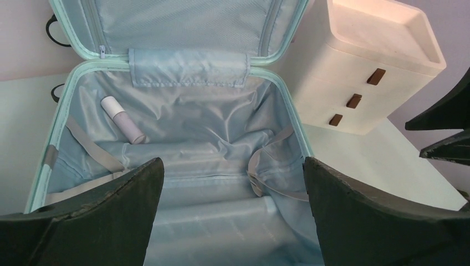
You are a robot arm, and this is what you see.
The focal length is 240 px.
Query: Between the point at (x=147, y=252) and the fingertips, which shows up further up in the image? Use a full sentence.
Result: The fingertips are further up in the image.
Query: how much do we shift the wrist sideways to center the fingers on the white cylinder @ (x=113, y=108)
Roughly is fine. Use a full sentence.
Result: Measured sideways from the fingers, the position of the white cylinder @ (x=113, y=108) is 25 centimetres to the left.
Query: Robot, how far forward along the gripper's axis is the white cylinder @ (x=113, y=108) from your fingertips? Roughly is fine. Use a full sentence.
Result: Looking down the gripper's axis, the fingertips are behind the white cylinder @ (x=113, y=108) by 26 centimetres.
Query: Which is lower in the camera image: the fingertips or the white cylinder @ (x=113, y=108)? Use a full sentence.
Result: In the camera image, the fingertips appear lower than the white cylinder @ (x=113, y=108).
